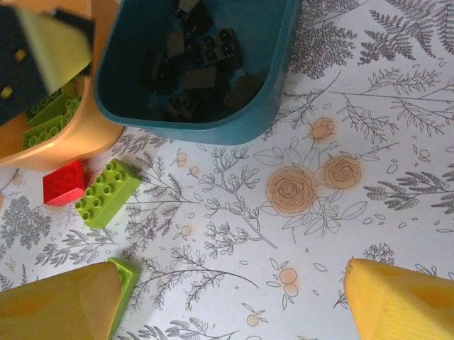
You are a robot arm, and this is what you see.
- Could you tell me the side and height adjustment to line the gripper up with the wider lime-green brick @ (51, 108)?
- Left by 20.6 centimeters and up by 0.2 centimeters
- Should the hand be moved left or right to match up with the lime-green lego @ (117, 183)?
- Left
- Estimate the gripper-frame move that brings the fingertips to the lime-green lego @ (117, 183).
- Left by 10.5 centimeters, down by 5.0 centimeters and forward by 16.1 centimeters
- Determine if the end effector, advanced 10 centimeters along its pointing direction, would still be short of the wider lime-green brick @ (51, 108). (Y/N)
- Y
